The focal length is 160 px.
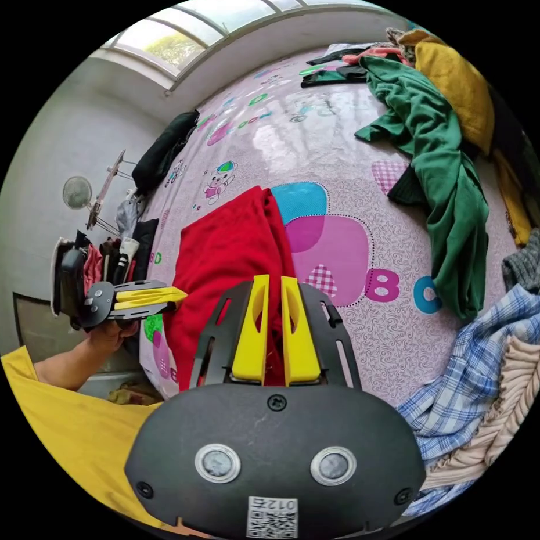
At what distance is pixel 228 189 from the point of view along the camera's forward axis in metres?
0.385

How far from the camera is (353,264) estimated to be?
8.12 inches

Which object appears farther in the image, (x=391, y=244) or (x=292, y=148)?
(x=292, y=148)

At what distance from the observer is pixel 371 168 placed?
0.213 metres

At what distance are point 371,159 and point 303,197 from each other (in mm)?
145

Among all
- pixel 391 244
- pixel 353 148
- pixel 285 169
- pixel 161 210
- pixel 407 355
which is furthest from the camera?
pixel 161 210

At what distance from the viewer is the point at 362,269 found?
19.9cm

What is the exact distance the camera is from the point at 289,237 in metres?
0.265

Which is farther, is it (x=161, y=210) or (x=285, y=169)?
(x=161, y=210)

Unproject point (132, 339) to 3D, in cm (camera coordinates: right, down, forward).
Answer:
(-60.0, 29.7, 51.8)

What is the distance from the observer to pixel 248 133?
0.422 metres

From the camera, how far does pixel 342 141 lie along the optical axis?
249 mm

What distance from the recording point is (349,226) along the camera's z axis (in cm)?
21.9

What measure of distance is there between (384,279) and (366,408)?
0.617 ft

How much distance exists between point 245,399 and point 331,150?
0.373m

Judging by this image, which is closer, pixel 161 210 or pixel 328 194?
pixel 328 194

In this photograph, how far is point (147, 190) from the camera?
894 mm

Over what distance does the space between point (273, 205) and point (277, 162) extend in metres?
0.131

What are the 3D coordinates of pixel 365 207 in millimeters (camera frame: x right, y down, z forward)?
(143, -94, 211)

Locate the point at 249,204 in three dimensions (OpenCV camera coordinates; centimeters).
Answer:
(-3.7, -11.8, 27.9)

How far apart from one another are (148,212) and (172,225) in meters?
0.548

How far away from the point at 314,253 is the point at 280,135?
1.132ft

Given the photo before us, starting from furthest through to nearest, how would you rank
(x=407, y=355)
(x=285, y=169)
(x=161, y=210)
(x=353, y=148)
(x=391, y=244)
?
(x=161, y=210) > (x=285, y=169) > (x=353, y=148) > (x=391, y=244) > (x=407, y=355)
